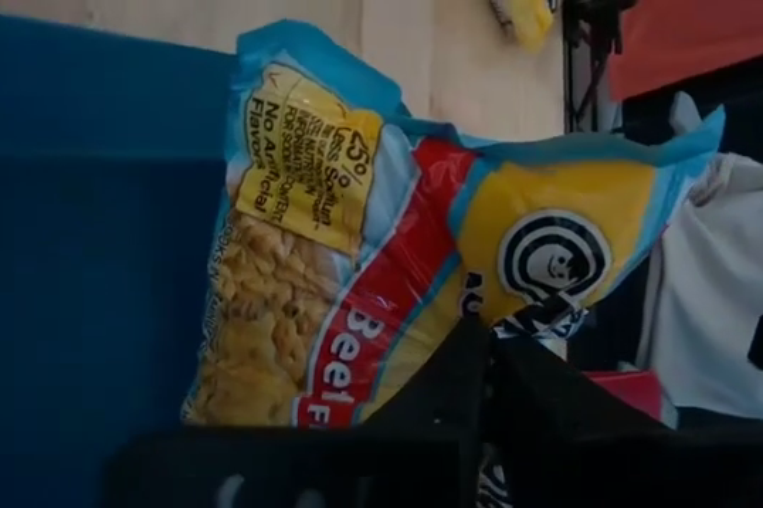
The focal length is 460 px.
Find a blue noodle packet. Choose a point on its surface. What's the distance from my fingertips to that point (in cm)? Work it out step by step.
Where the fingertips would meet: pixel (491, 340), depth ≈ 11.0 cm
Blue noodle packet: pixel (403, 241), depth ≈ 9.4 cm
Forward = object depth - fingertip depth = 9.4 - 11.0 = -1.6 cm
Right of the fingertips ≈ -1.9 cm
Down from the fingertips ≈ -2.3 cm
Straight-line distance = sqrt(forward^2 + right^2 + down^2) = sqrt((-1.6)^2 + (-1.9)^2 + (-2.3)^2) = 3.4 cm
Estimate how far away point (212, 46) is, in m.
0.16
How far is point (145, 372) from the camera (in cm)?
14.3
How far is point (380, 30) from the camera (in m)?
0.22
